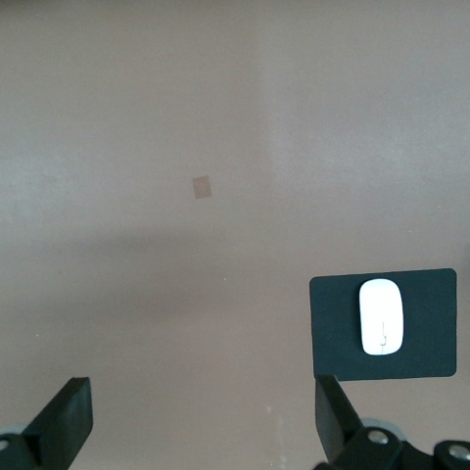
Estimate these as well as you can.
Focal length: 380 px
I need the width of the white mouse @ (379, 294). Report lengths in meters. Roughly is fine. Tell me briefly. About 0.06 m across.
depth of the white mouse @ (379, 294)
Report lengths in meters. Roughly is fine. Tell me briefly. Somewhere near 0.53 m.
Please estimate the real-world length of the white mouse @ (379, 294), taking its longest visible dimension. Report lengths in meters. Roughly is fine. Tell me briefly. It measures roughly 0.11 m.
